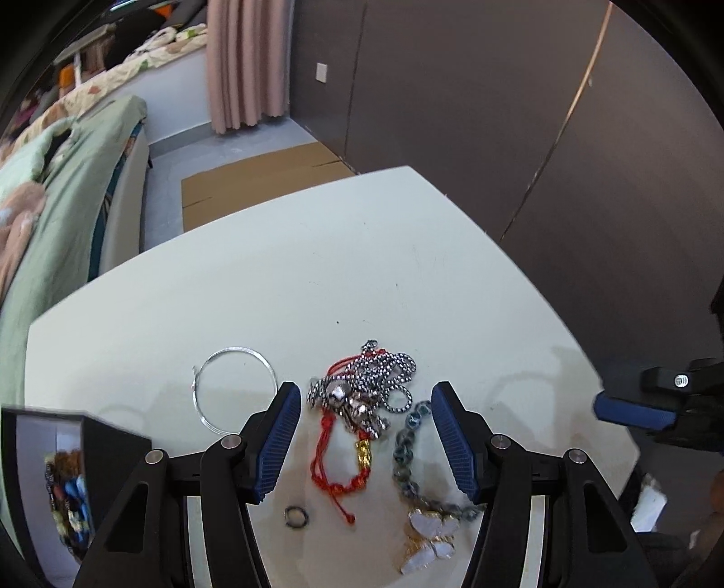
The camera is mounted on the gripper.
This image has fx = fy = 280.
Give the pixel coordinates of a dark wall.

(497, 113)

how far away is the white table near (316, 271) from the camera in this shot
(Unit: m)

0.184

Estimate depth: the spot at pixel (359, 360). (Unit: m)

0.155

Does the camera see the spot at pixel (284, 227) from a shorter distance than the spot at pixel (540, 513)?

no

